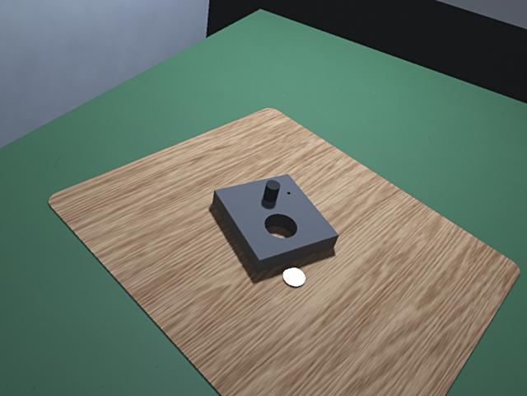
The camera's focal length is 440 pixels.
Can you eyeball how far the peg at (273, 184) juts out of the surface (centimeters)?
1.9
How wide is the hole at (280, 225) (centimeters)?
3.6
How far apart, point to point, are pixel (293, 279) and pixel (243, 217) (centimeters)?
8.4
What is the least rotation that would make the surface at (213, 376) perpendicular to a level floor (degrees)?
90
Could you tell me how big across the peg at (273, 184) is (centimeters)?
1.6
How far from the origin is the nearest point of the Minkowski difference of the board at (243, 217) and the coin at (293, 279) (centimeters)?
0.8
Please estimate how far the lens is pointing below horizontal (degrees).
41
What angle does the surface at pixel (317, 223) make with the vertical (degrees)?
90
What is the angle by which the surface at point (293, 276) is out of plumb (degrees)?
90
